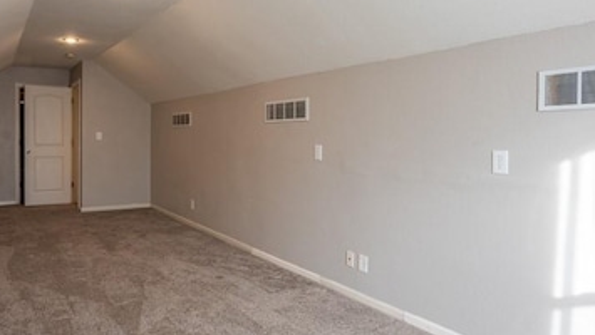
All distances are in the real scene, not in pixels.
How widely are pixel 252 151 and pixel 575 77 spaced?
3.14 m

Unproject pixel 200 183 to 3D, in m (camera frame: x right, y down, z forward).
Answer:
(-1.25, 0.20, 6.24)

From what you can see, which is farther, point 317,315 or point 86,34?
point 86,34

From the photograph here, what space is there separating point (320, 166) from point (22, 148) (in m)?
5.89

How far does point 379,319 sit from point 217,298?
3.80ft

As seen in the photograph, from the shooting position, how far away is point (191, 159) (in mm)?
6457

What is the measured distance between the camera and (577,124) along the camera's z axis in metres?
2.60

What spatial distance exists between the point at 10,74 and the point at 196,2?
17.6 ft

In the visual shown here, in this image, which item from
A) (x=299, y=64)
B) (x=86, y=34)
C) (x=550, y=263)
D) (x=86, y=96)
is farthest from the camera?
(x=86, y=96)

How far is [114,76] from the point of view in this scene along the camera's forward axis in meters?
7.31

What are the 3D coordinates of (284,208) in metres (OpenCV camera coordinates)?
(-0.15, 0.38, 4.68)

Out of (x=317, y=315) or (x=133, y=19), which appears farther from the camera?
(x=133, y=19)

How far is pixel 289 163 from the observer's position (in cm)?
458

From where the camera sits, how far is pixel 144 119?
25.5 feet

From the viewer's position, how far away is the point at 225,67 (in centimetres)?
498

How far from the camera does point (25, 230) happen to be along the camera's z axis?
579 cm

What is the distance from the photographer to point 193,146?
6.40 metres

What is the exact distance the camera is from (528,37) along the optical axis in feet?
9.02

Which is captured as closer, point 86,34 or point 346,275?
point 346,275

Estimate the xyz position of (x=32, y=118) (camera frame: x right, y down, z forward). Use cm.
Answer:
(-436, -81, 768)

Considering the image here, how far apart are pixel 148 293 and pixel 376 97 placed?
88.0 inches

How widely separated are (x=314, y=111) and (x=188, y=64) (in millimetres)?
1865

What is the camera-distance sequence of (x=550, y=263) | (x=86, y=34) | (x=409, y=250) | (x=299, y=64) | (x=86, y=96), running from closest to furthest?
(x=550, y=263) < (x=409, y=250) < (x=299, y=64) < (x=86, y=34) < (x=86, y=96)
